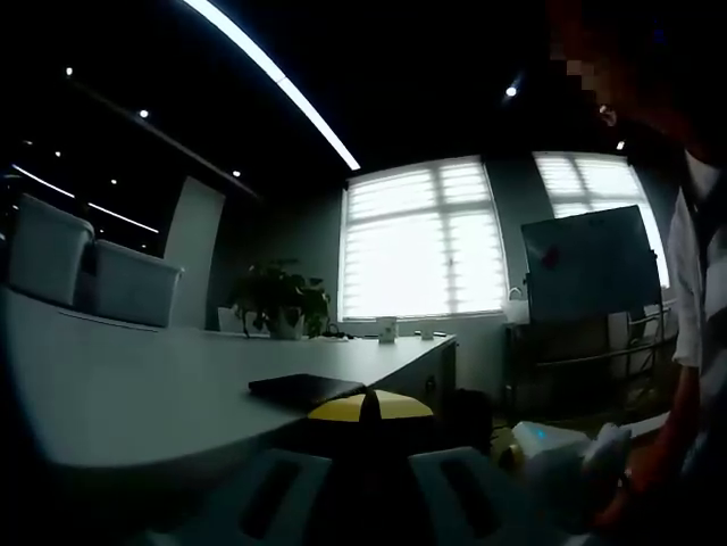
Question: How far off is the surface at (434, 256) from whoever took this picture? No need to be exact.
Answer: around 234 cm

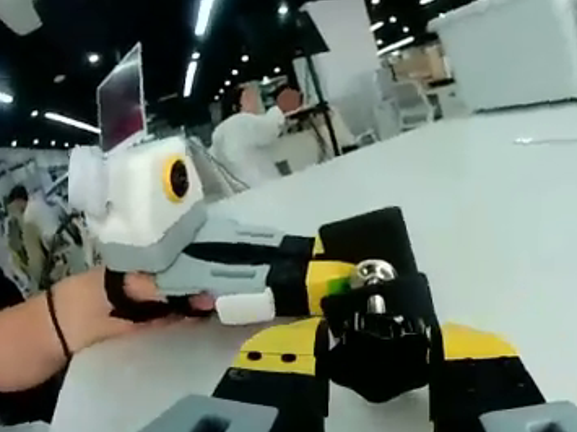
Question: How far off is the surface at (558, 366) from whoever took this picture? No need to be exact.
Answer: around 10 cm

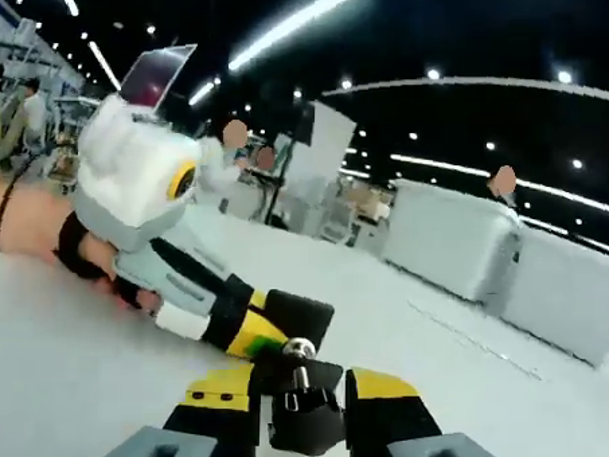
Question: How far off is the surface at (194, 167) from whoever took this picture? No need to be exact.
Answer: around 16 cm

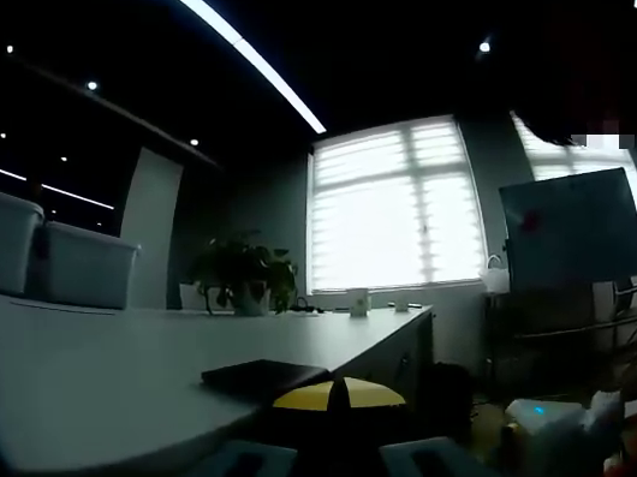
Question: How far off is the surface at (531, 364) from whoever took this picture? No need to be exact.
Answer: around 110 cm

